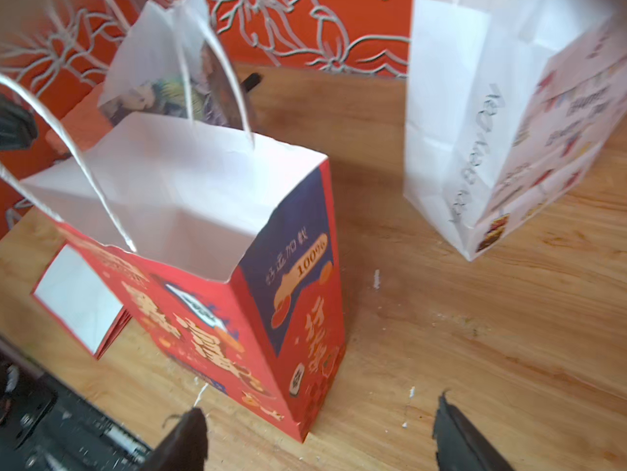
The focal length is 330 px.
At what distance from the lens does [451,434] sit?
0.08 m

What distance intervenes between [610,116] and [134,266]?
1.632 feet

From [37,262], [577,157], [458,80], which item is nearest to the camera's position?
[458,80]

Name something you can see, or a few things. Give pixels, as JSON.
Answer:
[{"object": "bag", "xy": [218, 257]}]

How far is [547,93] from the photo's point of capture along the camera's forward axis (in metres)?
0.26

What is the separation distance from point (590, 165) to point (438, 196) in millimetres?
228

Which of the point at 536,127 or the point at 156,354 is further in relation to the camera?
the point at 156,354

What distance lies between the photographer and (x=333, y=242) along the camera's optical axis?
264mm

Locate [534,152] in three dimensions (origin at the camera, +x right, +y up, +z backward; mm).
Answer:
(219, 77, -318)

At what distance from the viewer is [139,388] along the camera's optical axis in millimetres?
449

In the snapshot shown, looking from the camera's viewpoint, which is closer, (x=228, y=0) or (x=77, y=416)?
(x=77, y=416)

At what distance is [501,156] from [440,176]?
10.5 cm

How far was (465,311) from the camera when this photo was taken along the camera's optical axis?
40.9 centimetres

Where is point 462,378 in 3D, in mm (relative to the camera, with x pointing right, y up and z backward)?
(173, -154, -371)

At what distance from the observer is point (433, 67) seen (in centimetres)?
33.6

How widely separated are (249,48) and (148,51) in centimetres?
46.9

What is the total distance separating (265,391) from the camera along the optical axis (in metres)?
0.28

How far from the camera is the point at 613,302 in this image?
37.7 cm
